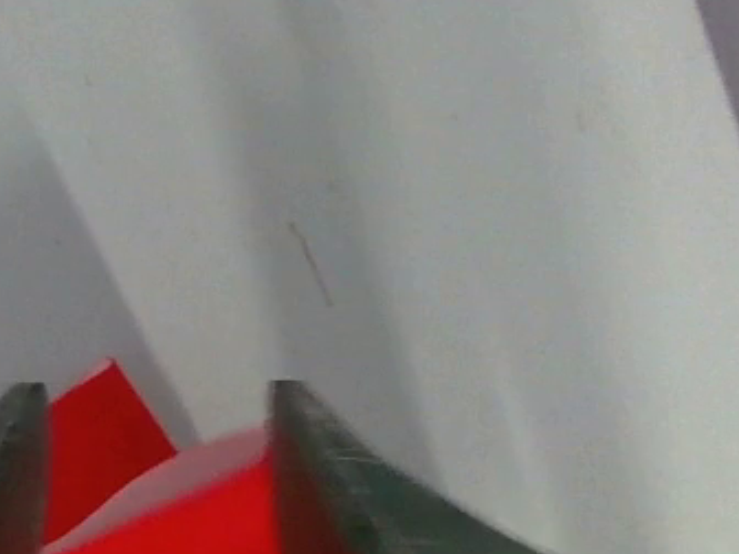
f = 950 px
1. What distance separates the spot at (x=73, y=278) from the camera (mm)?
206
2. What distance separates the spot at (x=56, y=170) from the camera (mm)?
205
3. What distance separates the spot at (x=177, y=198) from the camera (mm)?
229
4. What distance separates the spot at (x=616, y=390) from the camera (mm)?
355
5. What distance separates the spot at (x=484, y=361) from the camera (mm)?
305
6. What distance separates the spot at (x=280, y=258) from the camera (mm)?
250
